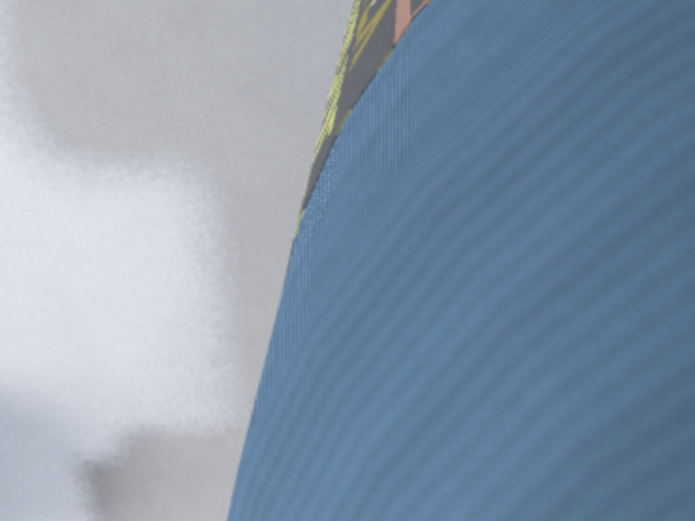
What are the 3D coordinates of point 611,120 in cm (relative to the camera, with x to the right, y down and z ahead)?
(0.6, -0.3, 1.9)

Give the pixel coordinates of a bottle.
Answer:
[684,312]

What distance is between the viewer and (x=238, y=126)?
0.152 metres

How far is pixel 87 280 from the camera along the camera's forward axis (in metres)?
0.168

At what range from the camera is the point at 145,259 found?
0.542 ft

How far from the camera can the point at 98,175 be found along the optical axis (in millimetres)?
158

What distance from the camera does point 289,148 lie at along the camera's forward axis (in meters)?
0.153

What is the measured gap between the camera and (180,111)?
0.497 feet

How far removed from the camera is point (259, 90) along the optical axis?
14.9cm

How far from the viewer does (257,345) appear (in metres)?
0.173
